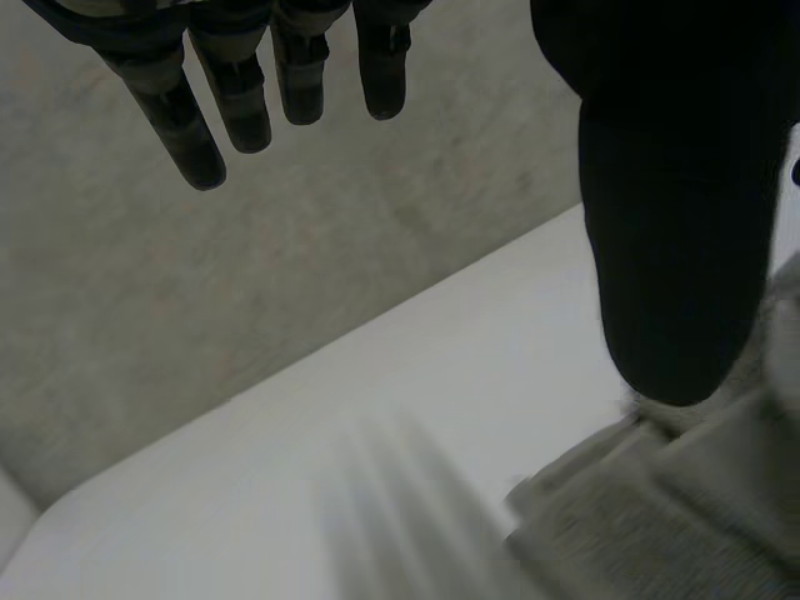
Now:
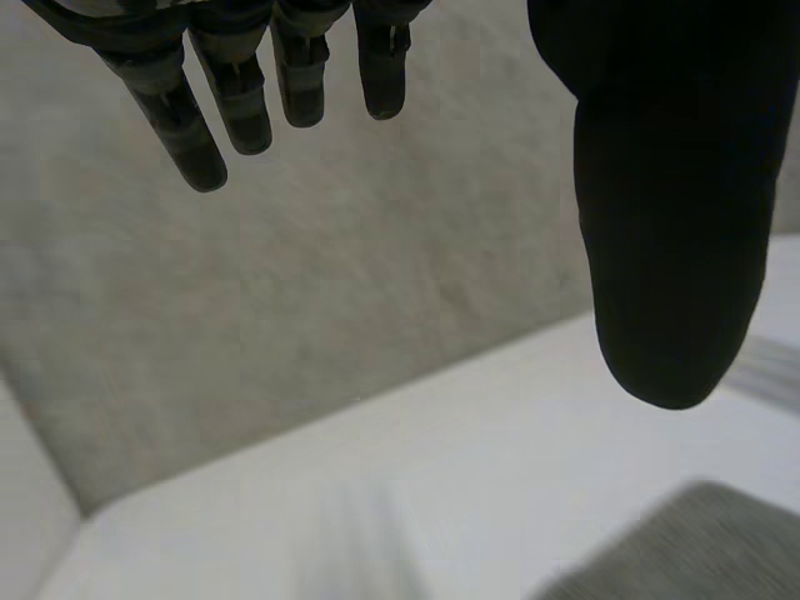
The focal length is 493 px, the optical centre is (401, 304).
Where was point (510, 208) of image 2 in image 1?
[457, 112]
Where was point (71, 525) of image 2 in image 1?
[23, 523]
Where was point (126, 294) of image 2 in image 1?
[41, 258]
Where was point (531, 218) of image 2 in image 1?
[481, 120]
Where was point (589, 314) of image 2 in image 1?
[556, 221]
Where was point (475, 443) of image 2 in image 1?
[450, 354]
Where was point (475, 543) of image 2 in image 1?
[458, 445]
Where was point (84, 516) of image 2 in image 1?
[37, 513]
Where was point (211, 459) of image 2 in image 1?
[173, 429]
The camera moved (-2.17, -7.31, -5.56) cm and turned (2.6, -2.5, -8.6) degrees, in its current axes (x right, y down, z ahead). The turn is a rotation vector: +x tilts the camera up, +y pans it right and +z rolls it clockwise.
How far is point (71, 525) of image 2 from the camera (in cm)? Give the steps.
In image 1: (23, 523)
Lens distortion: small
Without the rotation = (23, 523) rotated by (-2.6, 2.5, 8.6) degrees = (20, 485)
Parallax in x = 20 − 71 = -51 px
Pixels from centre = 20 − 401 = -381 px
Depth = (focal length × move right − pixels from centre × move ahead) ÷ parallax = (493 × (-2.17) − (-381) × (-5.56)) ÷ (-51) = (-1069.81 − 2118.36) ÷ (-51) = -3188.17 ÷ (-51) = 62.5 cm
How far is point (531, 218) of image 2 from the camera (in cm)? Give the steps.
In image 1: (481, 120)
Lens distortion: small
Without the rotation = (481, 120) rotated by (-2.6, 2.5, 8.6) degrees = (527, 159)
Parallax in y = 159 − 218 = -59 px
Pixels from centre = 159 − 304 = -145 px
Depth = (focal length × move down − pixels from centre × move ahead) ÷ parallax = (493 × (-7.31) − (-145) × (-5.56)) ÷ (-59) = (-3603.83 − 806.2) ÷ (-59) = -4410.03 ÷ (-59) = 74.7 cm
